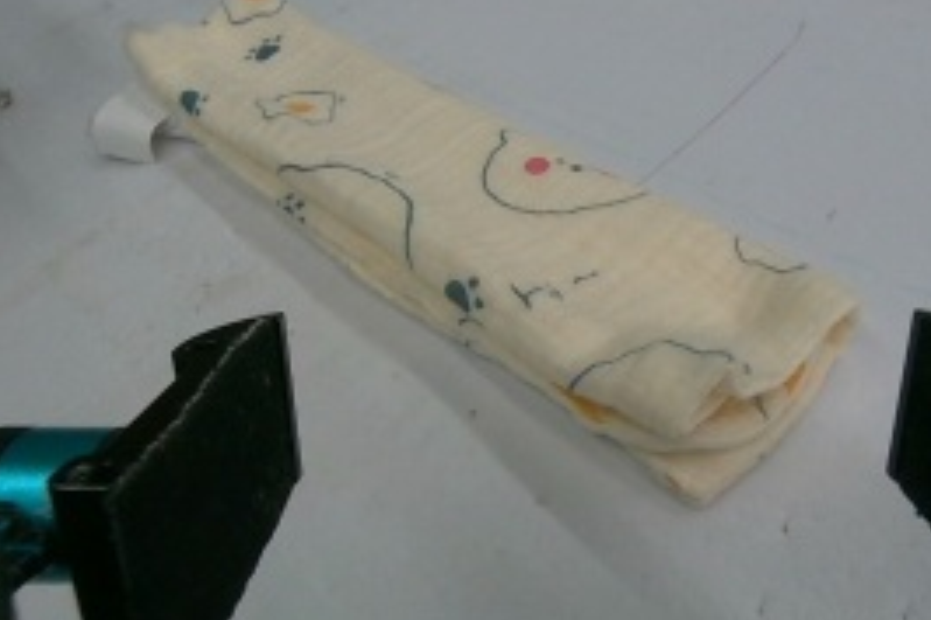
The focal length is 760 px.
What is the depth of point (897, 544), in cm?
16.1
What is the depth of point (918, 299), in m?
0.199
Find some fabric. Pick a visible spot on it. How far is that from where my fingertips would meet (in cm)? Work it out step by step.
Where the fingertips would meet: pixel (573, 369), depth ≈ 11.2 cm
Fabric: pixel (677, 331), depth ≈ 17.9 cm
Forward = object depth - fingertip depth = 17.9 - 11.2 = 6.7 cm
Right of the fingertips ≈ 3.0 cm
Down from the fingertips ≈ -0.5 cm
Straight-line distance = sqrt(forward^2 + right^2 + down^2) = sqrt(6.7^2 + 3.0^2 + (-0.5)^2) = 7.4 cm
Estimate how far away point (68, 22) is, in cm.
40.1
